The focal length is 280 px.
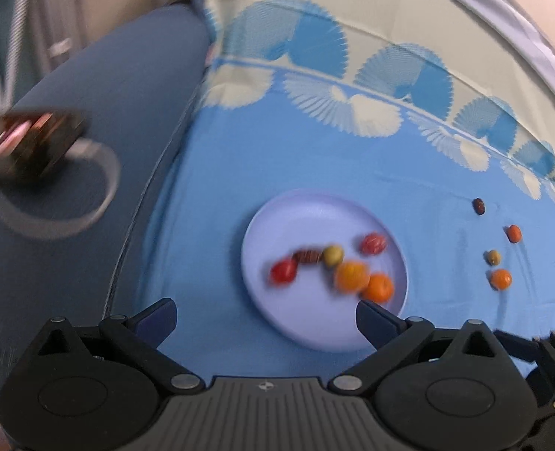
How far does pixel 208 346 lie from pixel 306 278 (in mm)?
128

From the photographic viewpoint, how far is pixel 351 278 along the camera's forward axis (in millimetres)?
279

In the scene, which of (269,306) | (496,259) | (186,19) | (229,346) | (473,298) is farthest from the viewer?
(186,19)

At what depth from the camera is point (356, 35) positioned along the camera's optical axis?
468mm

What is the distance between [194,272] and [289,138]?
28.1cm

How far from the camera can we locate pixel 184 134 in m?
0.401

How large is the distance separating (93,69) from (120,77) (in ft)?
0.132

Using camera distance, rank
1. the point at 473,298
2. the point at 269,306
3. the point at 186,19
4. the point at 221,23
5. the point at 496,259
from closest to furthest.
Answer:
1. the point at 269,306
2. the point at 473,298
3. the point at 496,259
4. the point at 186,19
5. the point at 221,23

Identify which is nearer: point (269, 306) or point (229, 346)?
point (229, 346)

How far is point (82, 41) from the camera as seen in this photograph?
55.6 cm

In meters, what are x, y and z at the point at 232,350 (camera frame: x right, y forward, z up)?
(-0.043, 0.243, -0.119)

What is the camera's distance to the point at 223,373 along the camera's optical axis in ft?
0.749

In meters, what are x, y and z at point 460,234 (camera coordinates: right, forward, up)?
(0.316, 0.399, -0.013)

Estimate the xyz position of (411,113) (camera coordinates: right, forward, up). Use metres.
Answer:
(0.328, 0.576, 0.273)

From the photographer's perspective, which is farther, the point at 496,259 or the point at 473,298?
the point at 496,259

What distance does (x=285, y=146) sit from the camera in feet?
1.428

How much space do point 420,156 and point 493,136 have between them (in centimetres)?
38.5

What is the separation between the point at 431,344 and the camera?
0.080m

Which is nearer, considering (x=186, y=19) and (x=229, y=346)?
(x=229, y=346)

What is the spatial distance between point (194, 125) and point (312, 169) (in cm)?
20.4

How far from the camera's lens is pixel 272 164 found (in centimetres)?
40.5

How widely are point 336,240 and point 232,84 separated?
1.288 feet

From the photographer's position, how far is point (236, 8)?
0.420 metres
